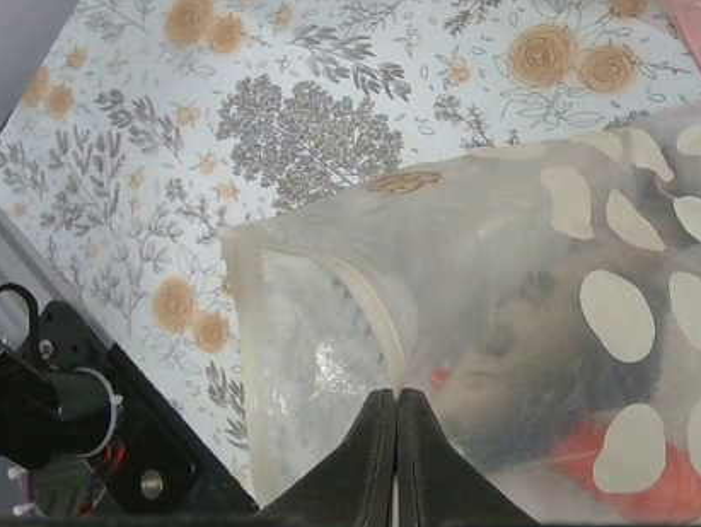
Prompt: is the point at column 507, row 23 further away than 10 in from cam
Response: yes

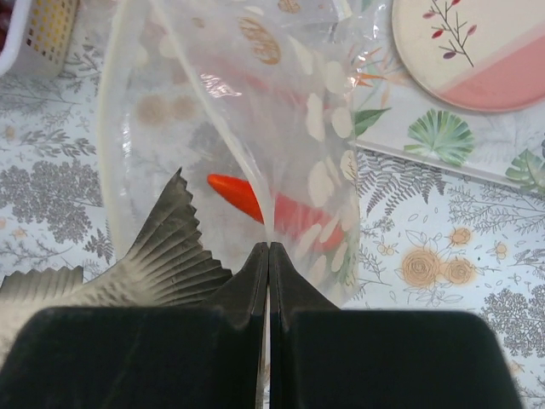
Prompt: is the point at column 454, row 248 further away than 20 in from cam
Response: no

